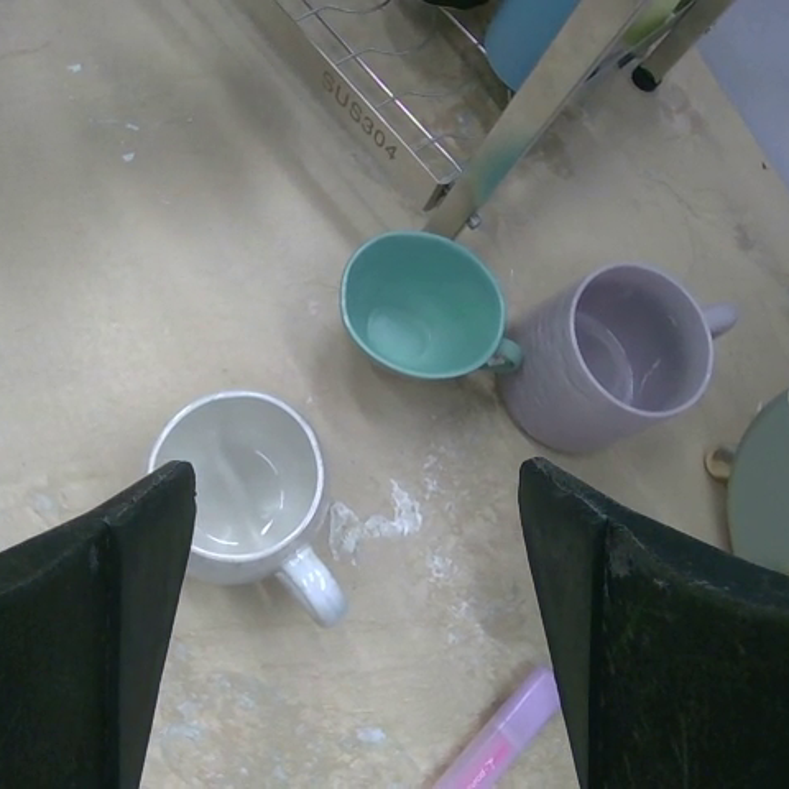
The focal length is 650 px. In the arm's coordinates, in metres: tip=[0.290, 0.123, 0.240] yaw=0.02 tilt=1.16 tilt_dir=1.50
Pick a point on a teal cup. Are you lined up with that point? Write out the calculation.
Teal cup: at (421, 303)
Where the gripper would land if it went straight down: (280, 531)
Gap right in the image ≈ 0.084 m
Gap up in the image ≈ 0.141 m
Image right, in the arm's axes = (cos(yaw), sin(yaw)) = (cos(0.02), sin(0.02)) = (1.000, 0.020)
Image up, in the arm's axes = (-sin(yaw), cos(yaw)) = (-0.020, 1.000)
Move = gap right × image right + gap up × image up = 0.084 × (1.000, 0.020) + 0.141 × (-0.020, 1.000) = (0.081, 0.143) m
Target = tip + move = (0.290, 0.123) + (0.081, 0.143) = (0.371, 0.266) m
Distance to move = √(0.081² + 0.143²) = 0.164 m
Lined up (within 0.02 m)? 0.164 ≥ 0.02, so no
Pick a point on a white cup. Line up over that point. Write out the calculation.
White cup: at (253, 452)
Where the gripper would land if it went straight down: (280, 531)
Gap right in the image ≈ -0.016 m
Gap up in the image ≈ 0.042 m
Image right, in the arm's axes = (cos(yaw), sin(yaw)) = (cos(0.02), sin(0.02)) = (1.000, 0.020)
Image up, in the arm's axes = (-sin(yaw), cos(yaw)) = (-0.020, 1.000)
Move = gap right × image right + gap up × image up = -0.016 × (1.000, 0.020) + 0.042 × (-0.020, 1.000) = (-0.017, 0.042) m
Target = tip + move = (0.290, 0.123) + (-0.017, 0.042) = (0.273, 0.165) m
Distance to move = √((-0.017)² + 0.042²) = 0.045 m
Lined up before the move (within 0.02 m)? 0.045 ≥ 0.02, so no
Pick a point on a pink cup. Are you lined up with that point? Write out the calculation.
Pink cup: at (618, 352)
Where the gripper would land if it went straight down: (280, 531)
Gap right in the image ≈ 0.220 m
Gap up in the image ≈ 0.120 m
Image right, in the arm's axes = (cos(yaw), sin(yaw)) = (cos(0.02), sin(0.02)) = (1.000, 0.020)
Image up, in the arm's axes = (-sin(yaw), cos(yaw)) = (-0.020, 1.000)
Move = gap right × image right + gap up × image up = 0.220 × (1.000, 0.020) + 0.120 × (-0.020, 1.000) = (0.218, 0.124) m
Target = tip + move = (0.290, 0.123) + (0.218, 0.124) = (0.508, 0.247) m
Distance to move = √(0.218² + 0.124²) = 0.251 m
Lined up (within 0.02 m)? 0.251 ≥ 0.02, so no
